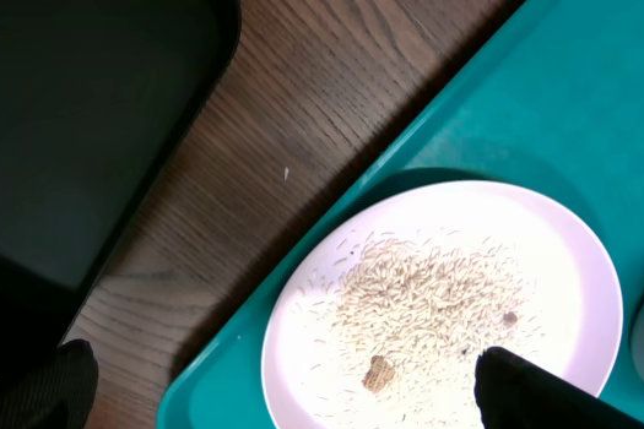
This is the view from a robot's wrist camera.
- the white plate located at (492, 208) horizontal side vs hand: right
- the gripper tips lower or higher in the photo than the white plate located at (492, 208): lower
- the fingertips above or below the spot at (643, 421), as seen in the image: above
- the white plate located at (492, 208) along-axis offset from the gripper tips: 4.2 in
